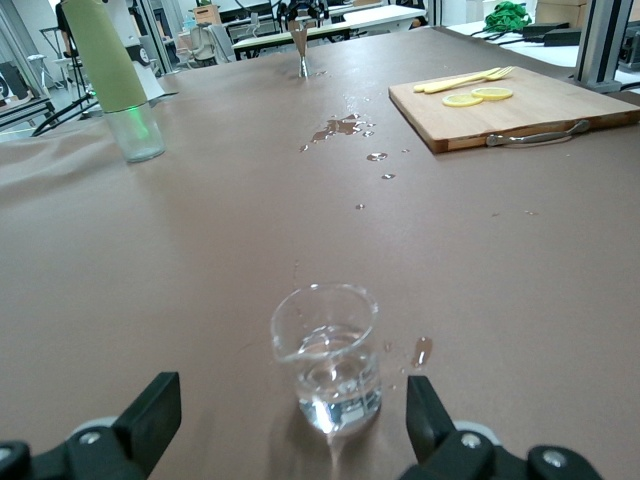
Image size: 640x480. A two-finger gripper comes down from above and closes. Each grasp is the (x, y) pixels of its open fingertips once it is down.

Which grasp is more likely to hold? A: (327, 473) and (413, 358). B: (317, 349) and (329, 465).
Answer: B

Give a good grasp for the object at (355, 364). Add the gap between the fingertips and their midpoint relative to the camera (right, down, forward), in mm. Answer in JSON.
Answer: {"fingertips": [[267, 425], [405, 364]], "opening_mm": 73, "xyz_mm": [8, 73, 186]}

